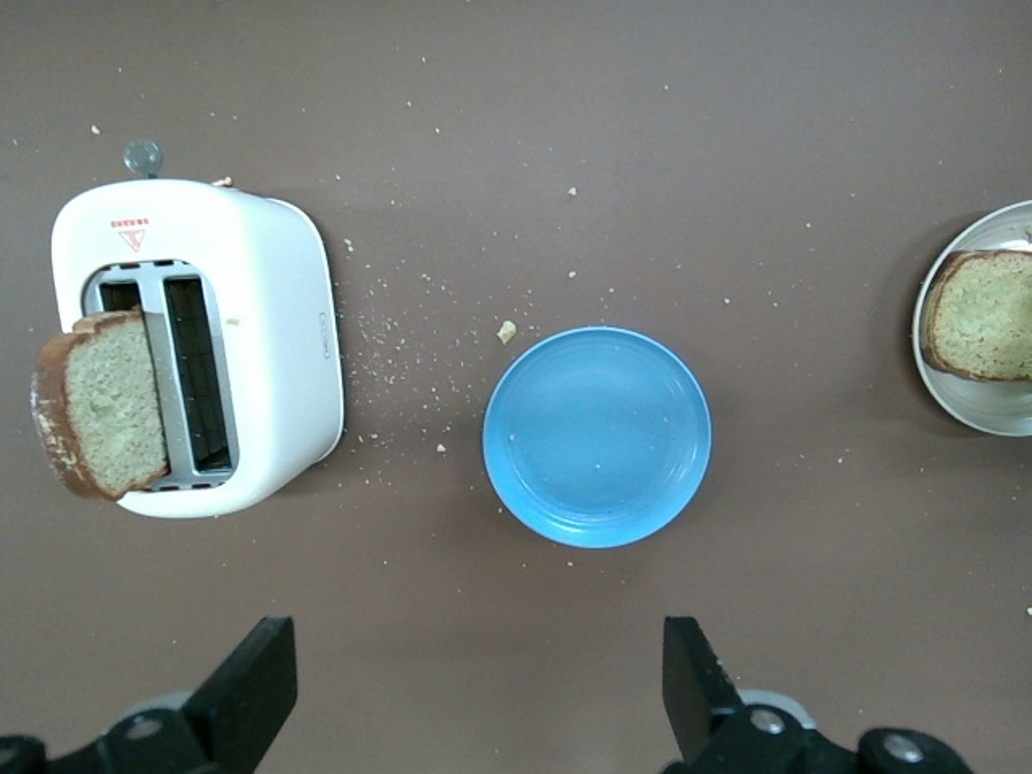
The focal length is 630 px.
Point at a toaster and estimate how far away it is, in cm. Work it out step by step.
Pixel: (223, 270)
Edge pixels: (178, 180), (225, 511)
Size in the image = sqrt((225 - 178)**2 + (511 - 180)**2) = 334 px
Physical size ~ 21.3 cm
Distance from the camera = focal length * physical size / size in the image = 630 * 21.3 / 334 = 40.2 cm
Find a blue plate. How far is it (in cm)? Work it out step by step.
Pixel: (597, 423)
Edge pixels: (484, 437), (710, 437)
Size in the image = 710 - 484 = 226 px
Physical size ~ 19.6 cm
Distance from the camera = focal length * physical size / size in the image = 630 * 19.6 / 226 = 54.6 cm
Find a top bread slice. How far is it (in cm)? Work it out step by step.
Pixel: (94, 394)
Edge pixels: (81, 319), (110, 499)
Size in the image = sqrt((110 - 81)**2 + (499 - 319)**2) = 182 px
Physical size ~ 10.5 cm
Distance from the camera = focal length * physical size / size in the image = 630 * 10.5 / 182 = 36.3 cm
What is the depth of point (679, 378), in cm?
53.6
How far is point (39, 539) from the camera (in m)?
0.593
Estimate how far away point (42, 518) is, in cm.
58.9
